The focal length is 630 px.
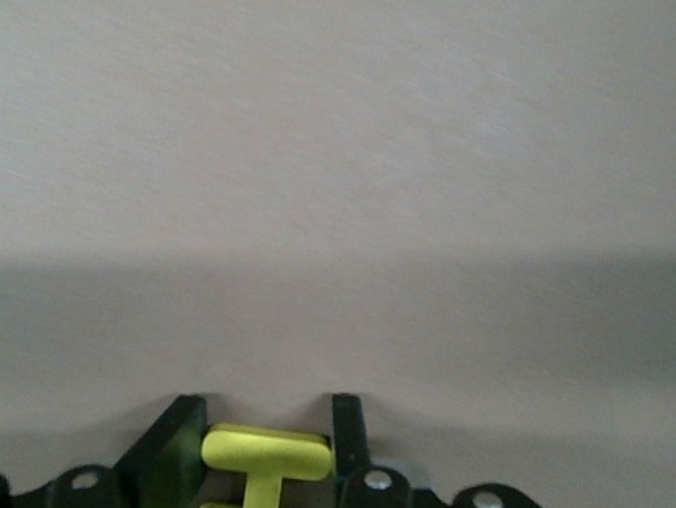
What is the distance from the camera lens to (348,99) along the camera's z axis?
0.153 meters

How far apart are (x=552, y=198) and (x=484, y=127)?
0.082 ft

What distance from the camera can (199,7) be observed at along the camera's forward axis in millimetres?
148

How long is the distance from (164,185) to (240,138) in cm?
2.2

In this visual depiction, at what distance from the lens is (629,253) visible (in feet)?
0.535

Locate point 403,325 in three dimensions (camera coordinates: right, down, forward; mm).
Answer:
(16, 18, 159)

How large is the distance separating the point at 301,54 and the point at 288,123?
0.057 ft

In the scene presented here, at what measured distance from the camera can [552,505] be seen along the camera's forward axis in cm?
16.6

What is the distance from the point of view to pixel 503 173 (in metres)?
0.159

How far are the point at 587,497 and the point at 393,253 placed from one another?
0.080 metres

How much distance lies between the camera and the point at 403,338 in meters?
0.159

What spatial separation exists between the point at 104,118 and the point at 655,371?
152 mm

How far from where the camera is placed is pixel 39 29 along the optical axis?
14.4 cm

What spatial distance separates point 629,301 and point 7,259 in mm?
155

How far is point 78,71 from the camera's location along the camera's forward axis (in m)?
0.146

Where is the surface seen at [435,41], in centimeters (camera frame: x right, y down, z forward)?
(2.4, -5.3, 15.5)

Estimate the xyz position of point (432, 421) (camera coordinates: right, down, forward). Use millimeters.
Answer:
(23, 42, 161)

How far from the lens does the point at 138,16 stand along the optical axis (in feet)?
0.481
